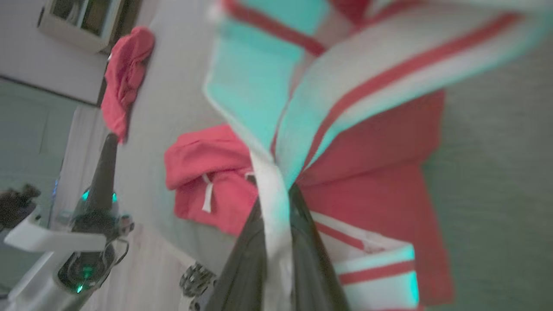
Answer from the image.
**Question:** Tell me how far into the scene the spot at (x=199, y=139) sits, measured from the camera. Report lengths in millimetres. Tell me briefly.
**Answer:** Looking through the camera, the spot at (x=199, y=139) is about 236 millimeters away.

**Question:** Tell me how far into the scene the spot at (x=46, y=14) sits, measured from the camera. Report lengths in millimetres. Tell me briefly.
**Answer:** Looking through the camera, the spot at (x=46, y=14) is about 1257 millimeters away.

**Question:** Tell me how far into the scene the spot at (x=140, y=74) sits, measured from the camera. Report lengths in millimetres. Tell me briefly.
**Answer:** Looking through the camera, the spot at (x=140, y=74) is about 445 millimeters away.

